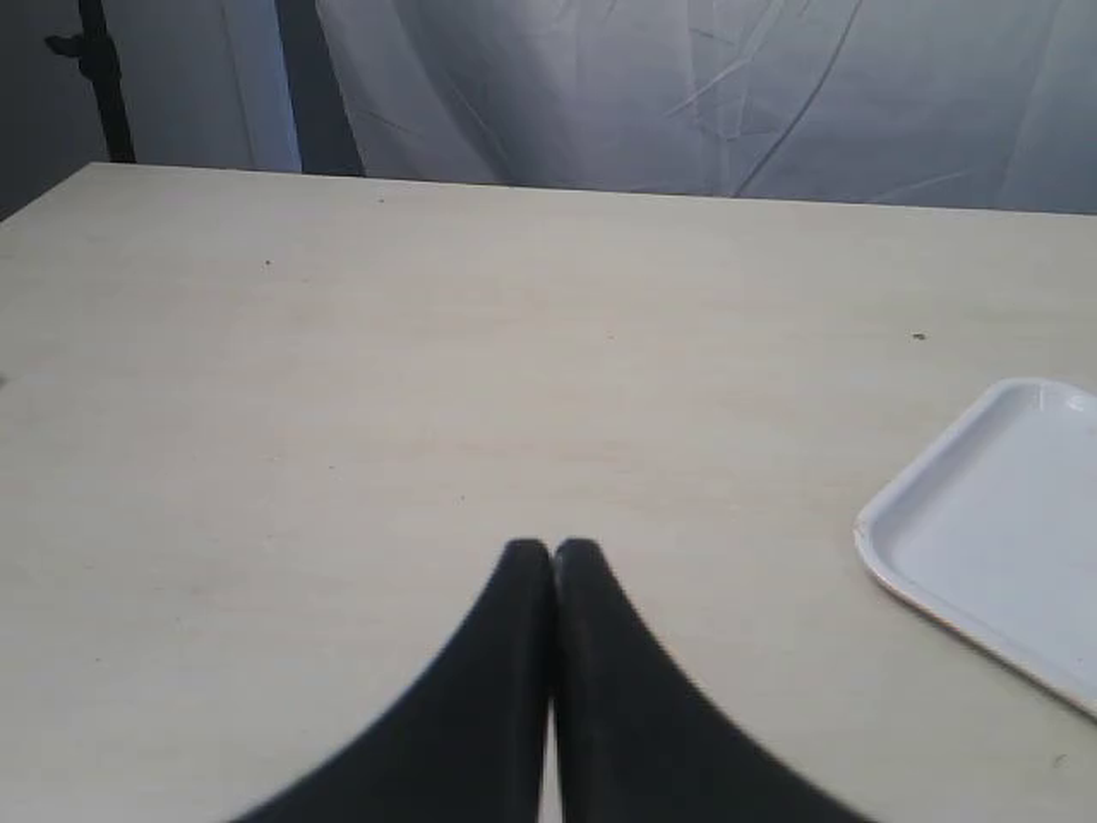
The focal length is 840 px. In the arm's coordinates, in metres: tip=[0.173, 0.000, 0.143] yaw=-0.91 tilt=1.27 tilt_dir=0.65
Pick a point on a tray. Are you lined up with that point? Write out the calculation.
Tray: at (993, 515)
Going straight down, the gripper lands: below the image
Error right in the image ≈ 0.200 m
Error up in the image ≈ 0.179 m
Image right, in the arm's axes = (cos(yaw), sin(yaw)) = (cos(-0.91), sin(-0.91)) = (0.614, -0.790)
Image up, in the arm's axes = (-sin(yaw), cos(yaw)) = (0.790, 0.614)
Move = error right · image right + error up · image up = 0.200 · (0.614, -0.790) + 0.179 · (0.790, 0.614) = (0.264, -0.048) m
Goal = tip + move = (0.173, 0.000) + (0.264, -0.048) = (0.437, -0.048) m
Length of the move = √(0.264² + (-0.048)²) = 0.268 m
Lined up (within 0.02 m)? 0.268 ≥ 0.02, so no
